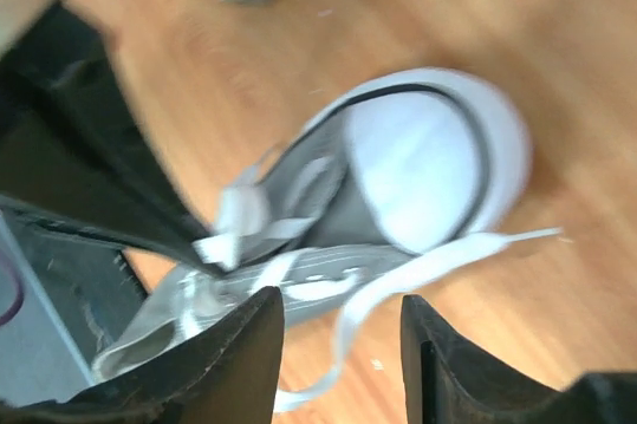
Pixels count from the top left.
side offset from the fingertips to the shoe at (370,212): right by 0.010 meters
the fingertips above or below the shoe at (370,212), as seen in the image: below
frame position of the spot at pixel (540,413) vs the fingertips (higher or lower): lower
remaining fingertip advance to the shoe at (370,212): 0.055 meters
